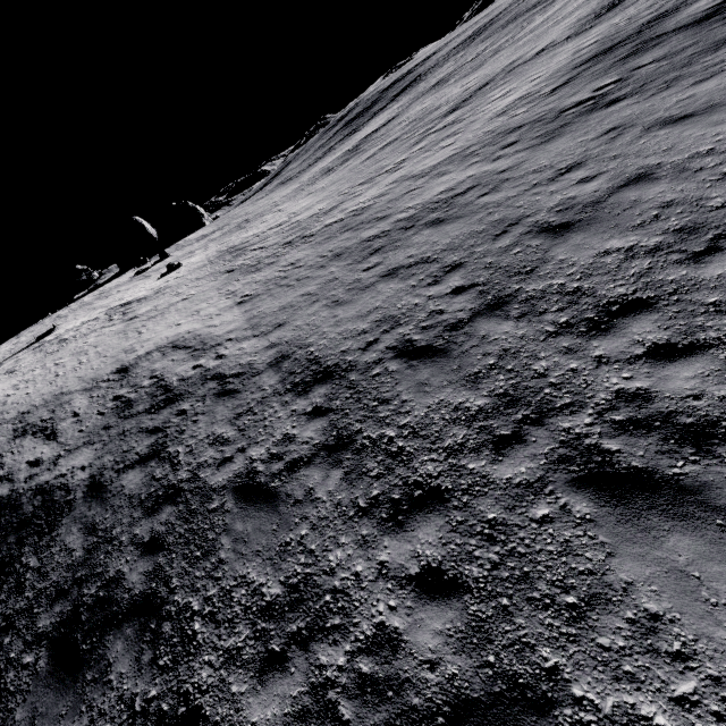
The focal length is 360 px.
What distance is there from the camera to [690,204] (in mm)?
6234

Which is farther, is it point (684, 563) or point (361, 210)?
point (361, 210)

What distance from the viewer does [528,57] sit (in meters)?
22.7

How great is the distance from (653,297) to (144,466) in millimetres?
11183

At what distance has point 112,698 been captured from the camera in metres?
5.34

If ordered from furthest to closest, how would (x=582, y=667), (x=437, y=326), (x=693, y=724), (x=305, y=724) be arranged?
(x=437, y=326)
(x=305, y=724)
(x=582, y=667)
(x=693, y=724)

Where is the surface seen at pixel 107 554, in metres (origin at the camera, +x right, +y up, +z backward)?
(-5.36, -4.00, -7.60)

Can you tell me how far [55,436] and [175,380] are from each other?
5097 millimetres

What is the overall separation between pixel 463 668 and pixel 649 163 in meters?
9.70

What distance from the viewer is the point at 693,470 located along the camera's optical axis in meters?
3.67

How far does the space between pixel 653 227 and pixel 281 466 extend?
26.0ft

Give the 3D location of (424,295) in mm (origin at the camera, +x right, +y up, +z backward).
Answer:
(1481, 1617, -8695)

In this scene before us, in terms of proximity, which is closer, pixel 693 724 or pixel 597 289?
pixel 693 724

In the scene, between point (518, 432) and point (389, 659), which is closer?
point (389, 659)

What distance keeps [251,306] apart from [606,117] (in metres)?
13.0

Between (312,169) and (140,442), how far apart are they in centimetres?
5378

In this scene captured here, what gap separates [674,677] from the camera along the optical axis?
2.86 meters

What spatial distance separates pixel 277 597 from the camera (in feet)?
16.9

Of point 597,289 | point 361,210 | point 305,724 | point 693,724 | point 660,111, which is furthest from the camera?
point 361,210

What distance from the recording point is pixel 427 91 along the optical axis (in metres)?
42.2

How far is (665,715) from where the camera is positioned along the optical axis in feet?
9.08

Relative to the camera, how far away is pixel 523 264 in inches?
296

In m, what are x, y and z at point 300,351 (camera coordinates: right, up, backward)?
(-1.71, 0.32, -9.88)
